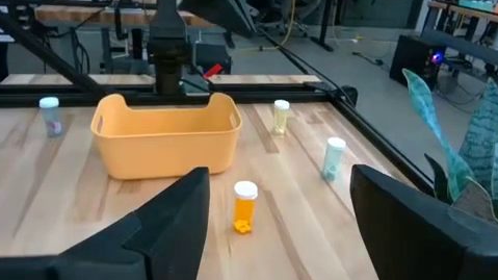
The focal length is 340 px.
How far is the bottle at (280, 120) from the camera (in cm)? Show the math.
Physical span ≈ 6.6 cm
Edges: (279, 135), (282, 100)
Span in the image = √((282 − 279)² + (135 − 100)²) = 35 px
Depth = focal length × physical span ÷ span in the image = 340 × 6.6 ÷ 35 = 64.1 cm
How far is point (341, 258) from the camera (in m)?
0.379
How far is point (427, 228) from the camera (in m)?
0.069
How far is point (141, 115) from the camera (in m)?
0.548
